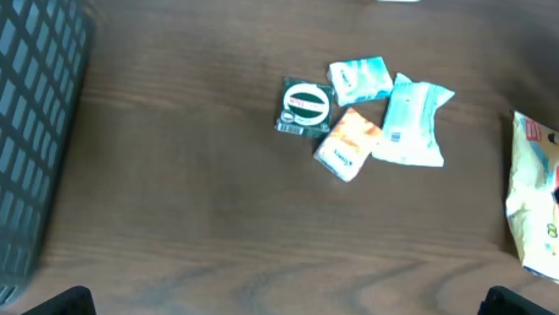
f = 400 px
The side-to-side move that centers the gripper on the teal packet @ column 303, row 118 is 0.023 meters right.
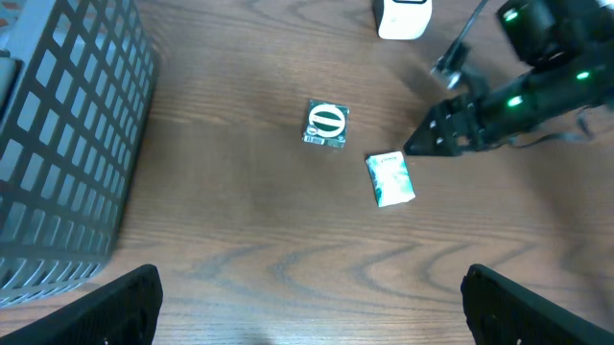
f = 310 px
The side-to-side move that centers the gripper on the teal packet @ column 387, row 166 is 0.117 meters right.
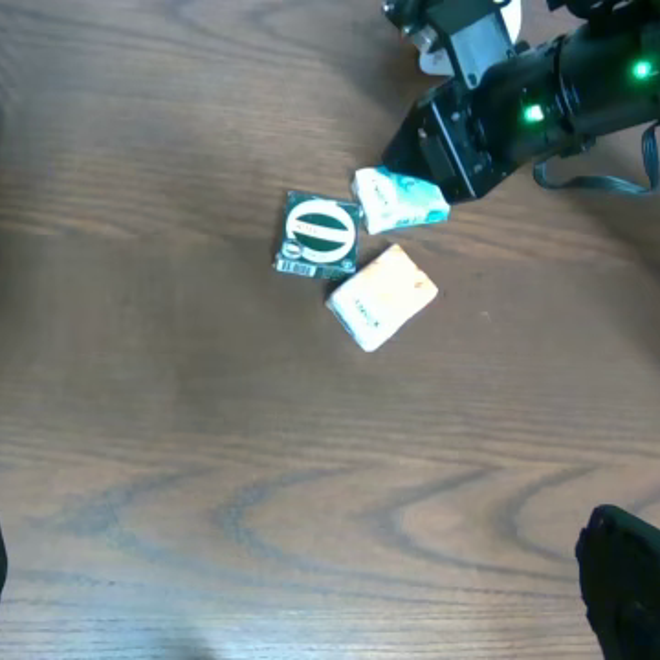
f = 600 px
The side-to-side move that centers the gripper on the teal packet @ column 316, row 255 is 0.022 meters right.
